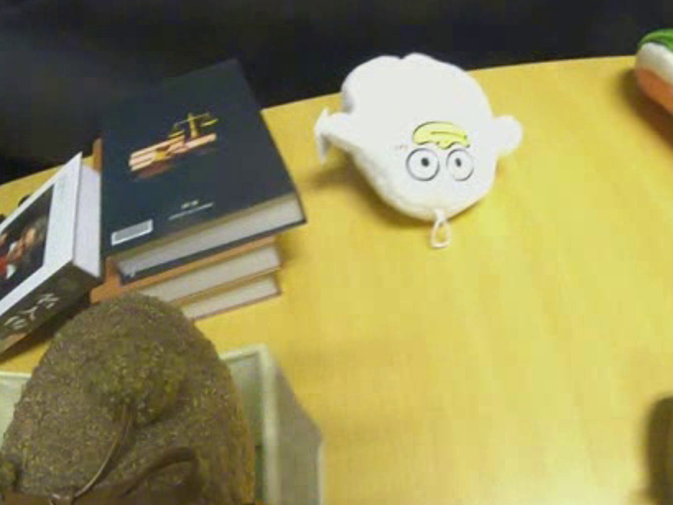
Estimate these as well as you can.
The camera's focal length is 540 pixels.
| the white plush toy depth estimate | 45.4 centimetres |
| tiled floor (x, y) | Tiled floor not found |
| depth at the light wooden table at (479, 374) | 40.0 centimetres |
